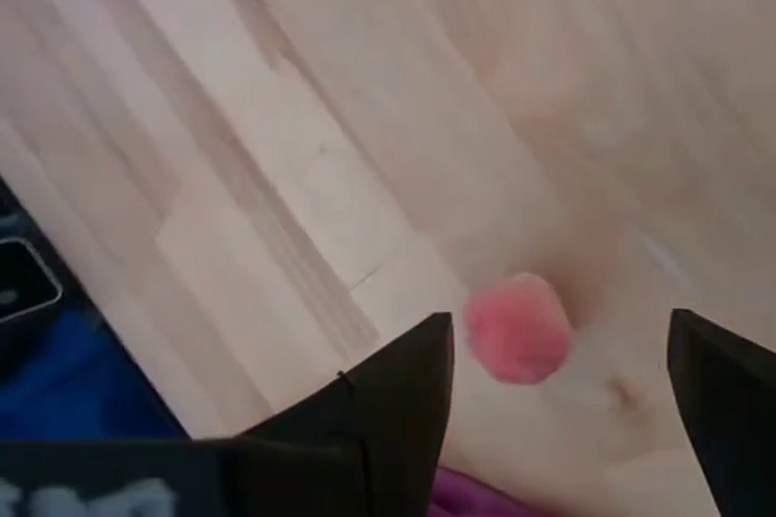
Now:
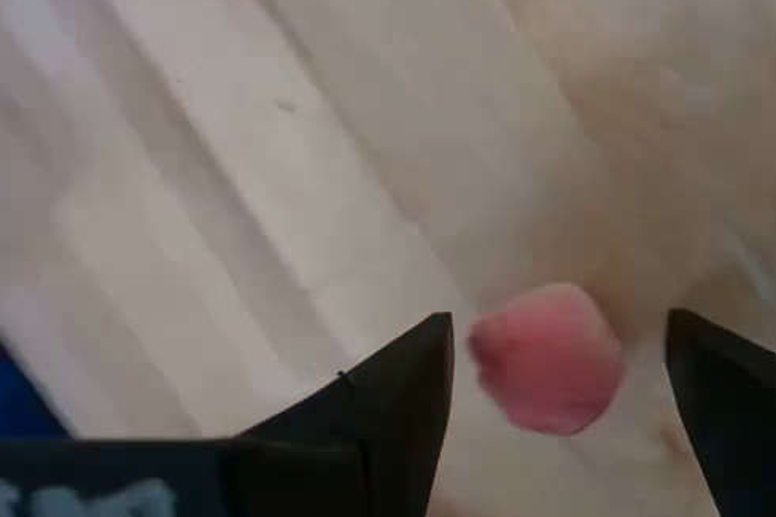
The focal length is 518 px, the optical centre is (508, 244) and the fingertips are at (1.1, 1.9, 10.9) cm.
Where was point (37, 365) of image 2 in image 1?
[137, 351]
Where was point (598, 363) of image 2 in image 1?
[554, 330]
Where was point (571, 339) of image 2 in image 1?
[534, 313]
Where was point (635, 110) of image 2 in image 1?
[569, 146]
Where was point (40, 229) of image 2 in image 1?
[142, 245]
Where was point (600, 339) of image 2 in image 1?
[555, 313]
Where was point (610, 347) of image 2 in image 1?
[562, 318]
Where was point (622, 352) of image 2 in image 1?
[571, 321]
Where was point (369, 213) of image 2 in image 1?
[389, 226]
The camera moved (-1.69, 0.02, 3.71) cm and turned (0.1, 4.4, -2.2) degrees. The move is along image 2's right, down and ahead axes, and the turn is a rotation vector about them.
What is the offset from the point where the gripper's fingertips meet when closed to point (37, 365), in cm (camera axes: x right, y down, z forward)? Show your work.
Same point in image 1: (137, 351)
Lens distortion: small
Without the rotation = (137, 351) rotated by (-0.1, -4.4, 2.2) degrees = (69, 343)
Disparity in x = 69 - 37 = 32 px
Pixels from centre = 69 - 508 = -439 px
Depth = (focal length × move right - pixels from centre × move ahead) / disparity = (518 × (-1.69) - (-439) × 3.71) / 32 = (-875.42 - (-1628.69)) / 32 = 753.27 / 32 = 23.5 cm
Right of the camera ≈ -21.6 cm
Down from the camera ≈ 5.5 cm
Offset = (right, down, depth) - fingertips = (-21.6, 5.5, 23.5) - (1.1, 1.9, 10.9) = (-22.7, 3.6, 12.6) cm
Between the fingers? no
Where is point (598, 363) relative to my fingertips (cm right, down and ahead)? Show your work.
Same point in image 1: (554, 330)
Lens distortion: small
Without the rotation = (554, 330) rotated by (-0.1, -4.4, 2.2) degrees = (511, 332)
Disparity in x = 511 - 598 = -87 px
Pixels from centre = 511 - 508 = 3 px
Depth = (focal length × move right - pixels from centre × move ahead) / disparity = (518 × (-1.69) - 3 × 3.71) / (-87) = (-875.42 - 11.13) / (-87) = -886.55 / (-87) = 10.2 cm
Right of the camera = (x - centre x) × depth / focal length = (598 - 508) × 10.2 / 518 = 1.8 cm
Down from the camera = (y - centre y) × depth / focal length = (363 - 244) × 10.2 / 518 = 2.3 cm
Offset = (right, down, depth) - fingertips = (1.8, 2.3, 10.2) - (1.1, 1.9, 10.9) = (0.7, 0.4, -0.7) cm
Between the fingers? yes
